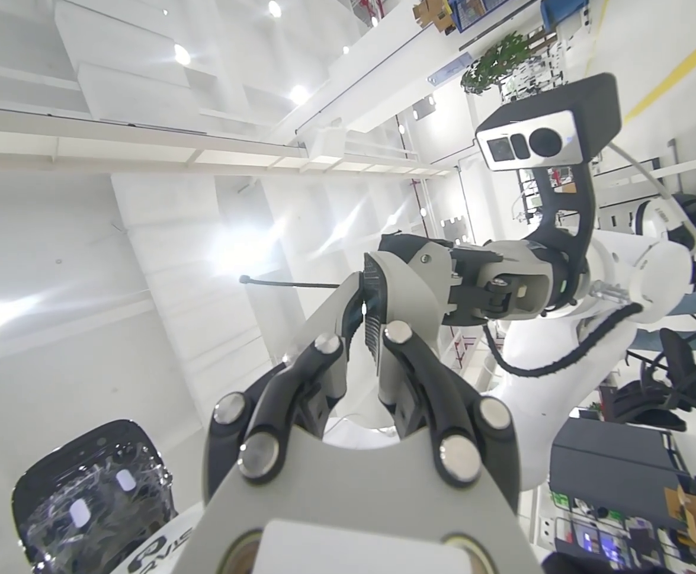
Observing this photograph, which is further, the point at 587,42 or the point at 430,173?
the point at 430,173

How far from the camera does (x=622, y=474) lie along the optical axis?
137.26 inches

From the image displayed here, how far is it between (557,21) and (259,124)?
449.6 cm

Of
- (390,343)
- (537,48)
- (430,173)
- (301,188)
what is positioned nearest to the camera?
(390,343)

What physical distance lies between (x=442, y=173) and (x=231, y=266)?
578.9 cm

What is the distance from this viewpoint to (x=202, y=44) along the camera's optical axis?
11.955 ft

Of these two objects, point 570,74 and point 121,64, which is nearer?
point 121,64

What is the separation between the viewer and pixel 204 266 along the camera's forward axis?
4.435 metres

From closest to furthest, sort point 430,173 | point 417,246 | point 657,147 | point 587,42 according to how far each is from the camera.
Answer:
1. point 417,246
2. point 657,147
3. point 587,42
4. point 430,173

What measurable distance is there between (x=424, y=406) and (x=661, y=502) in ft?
17.766

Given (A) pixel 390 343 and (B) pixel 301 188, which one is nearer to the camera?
(A) pixel 390 343

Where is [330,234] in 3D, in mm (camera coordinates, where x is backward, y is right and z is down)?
(-5843, -357, -1191)

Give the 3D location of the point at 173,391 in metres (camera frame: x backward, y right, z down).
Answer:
(-4.339, -2.664, 1.588)

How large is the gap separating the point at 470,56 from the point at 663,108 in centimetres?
295.5

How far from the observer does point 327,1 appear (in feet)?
16.263

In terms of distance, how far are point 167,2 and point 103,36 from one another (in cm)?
102.9

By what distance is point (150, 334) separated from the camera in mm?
4130

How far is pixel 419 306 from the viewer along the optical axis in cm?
10.0

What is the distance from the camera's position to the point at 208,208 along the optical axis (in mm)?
4411

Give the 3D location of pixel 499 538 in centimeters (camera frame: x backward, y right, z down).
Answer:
(-5.2, 2.9, 4.7)

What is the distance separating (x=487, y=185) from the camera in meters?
5.980

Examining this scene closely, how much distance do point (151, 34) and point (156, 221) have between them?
92.98 inches

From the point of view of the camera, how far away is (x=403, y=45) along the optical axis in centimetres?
401.0
